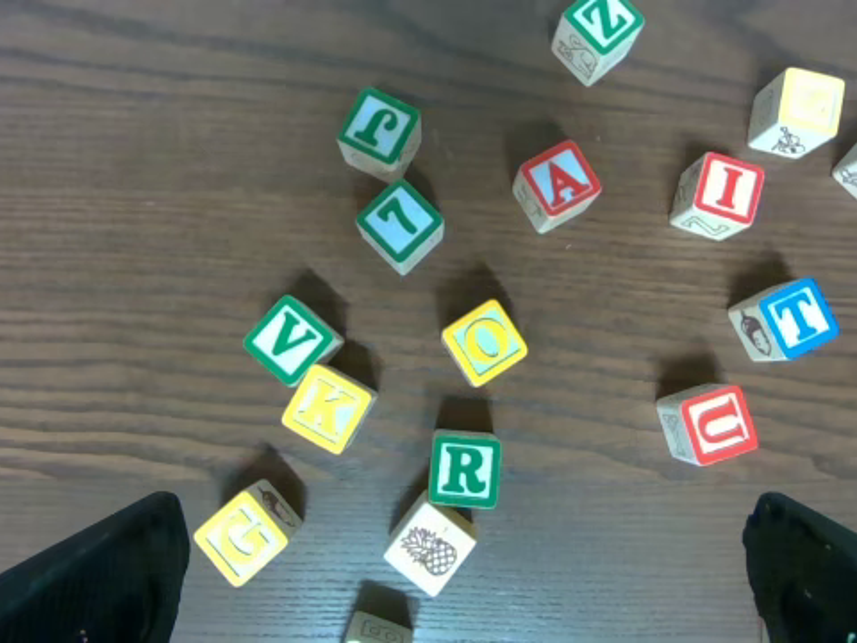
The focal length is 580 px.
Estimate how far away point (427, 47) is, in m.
0.303
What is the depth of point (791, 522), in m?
0.082
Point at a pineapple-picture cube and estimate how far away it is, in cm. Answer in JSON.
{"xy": [434, 536], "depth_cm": 25.0}
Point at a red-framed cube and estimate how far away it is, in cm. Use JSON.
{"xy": [557, 188], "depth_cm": 26.8}
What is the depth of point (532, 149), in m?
0.300
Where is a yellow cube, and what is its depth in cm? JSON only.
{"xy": [482, 340], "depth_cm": 25.9}
